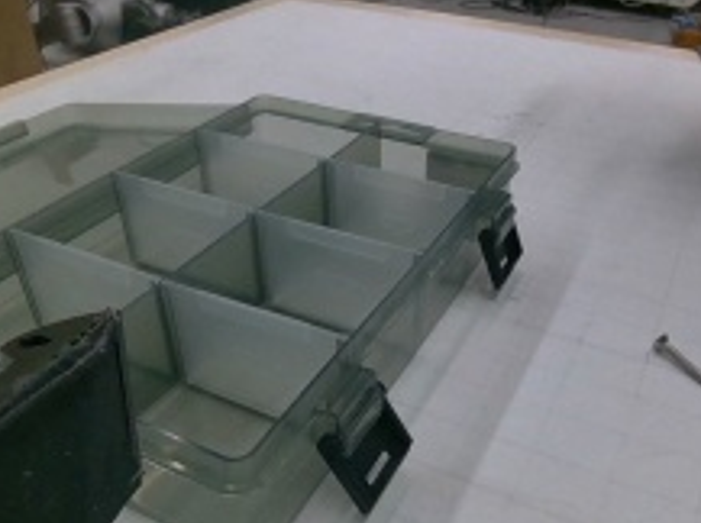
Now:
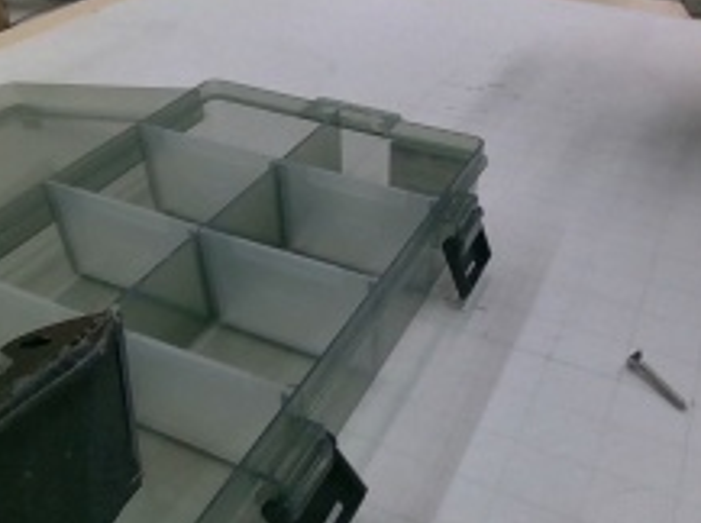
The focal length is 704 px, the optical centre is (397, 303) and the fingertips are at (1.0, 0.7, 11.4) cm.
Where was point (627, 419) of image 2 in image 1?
[655, 394]
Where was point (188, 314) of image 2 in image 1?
[241, 291]
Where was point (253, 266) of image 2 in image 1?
[304, 244]
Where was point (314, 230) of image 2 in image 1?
[358, 223]
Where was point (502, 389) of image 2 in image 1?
[535, 366]
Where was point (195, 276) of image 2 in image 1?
[249, 253]
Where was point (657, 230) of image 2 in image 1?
[679, 238]
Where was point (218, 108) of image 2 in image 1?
[265, 121]
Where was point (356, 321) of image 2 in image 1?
[403, 288]
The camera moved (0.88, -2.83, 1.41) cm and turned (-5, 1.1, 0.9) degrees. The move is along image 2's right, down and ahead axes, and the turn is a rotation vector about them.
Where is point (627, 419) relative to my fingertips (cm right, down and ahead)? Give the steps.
In image 1: (655, 394)
Lens distortion: small
Without the rotation = (655, 394) rotated by (5, -1.1, -0.9) degrees = (639, 328)
Disparity in y = 328 − 419 = -91 px
Pixels from centre = 328 − 303 = 25 px
Depth = (focal length × move down − pixels from centre × move ahead) / disparity = (704 × (-2.83) − 25 × 1.41) / (-91) = (-1992.32 − 35.25) / (-91) = -2027.57 / (-91) = 22.3 cm
Right of the camera = (x − centre x) × depth / focal length = (627 − 397) × 22.3 / 704 = 7.3 cm
Down from the camera = (y − centre y) × depth / focal length = (419 − 303) × 22.3 / 704 = 3.7 cm
From the fingertips = (right, down, depth) − fingertips = (7.3, 3.7, 22.3) − (1.0, 0.7, 11.4) = (6.3, 3.0, 10.9) cm
Between the fingers? no
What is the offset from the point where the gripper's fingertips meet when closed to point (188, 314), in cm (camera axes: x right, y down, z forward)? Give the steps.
In image 1: (241, 291)
Lens distortion: small
Without the rotation = (241, 291) rotated by (5, -1.1, -0.9) degrees = (225, 232)
Disparity in y = 232 − 314 = -82 px
Pixels from centre = 232 − 303 = -71 px
Depth = (focal length × move down − pixels from centre × move ahead) / disparity = (704 × (-2.83) − (-71) × 1.41) / (-82) = (-1992.32 − (-100.11)) / (-82) = -1892.21 / (-82) = 23.1 cm
Right of the camera = (x − centre x) × depth / focal length = (188 − 397) × 23.1 / 704 = -6.9 cm
Down from the camera = (y − centre y) × depth / focal length = (314 − 303) × 23.1 / 704 = 0.4 cm
From the fingertips = (right, down, depth) − fingertips = (-6.9, 0.4, 23.1) − (1.0, 0.7, 11.4) = (-7.9, -0.3, 11.7) cm
Between the fingers? no
